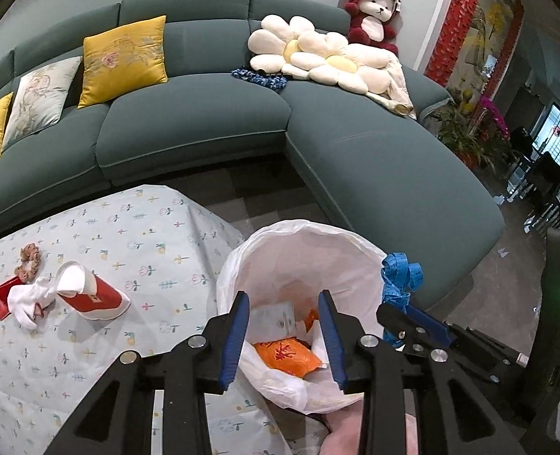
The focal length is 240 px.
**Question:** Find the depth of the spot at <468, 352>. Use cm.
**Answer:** approx. 11.7cm

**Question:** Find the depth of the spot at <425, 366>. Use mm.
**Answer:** approx. 64mm

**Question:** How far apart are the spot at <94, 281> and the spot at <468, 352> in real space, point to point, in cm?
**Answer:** approx. 34.8cm

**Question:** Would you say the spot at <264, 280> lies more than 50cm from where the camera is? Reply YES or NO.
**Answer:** NO

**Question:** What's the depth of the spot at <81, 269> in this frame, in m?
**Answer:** approx. 0.181m

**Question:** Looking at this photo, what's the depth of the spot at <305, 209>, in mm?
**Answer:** approx. 1025mm

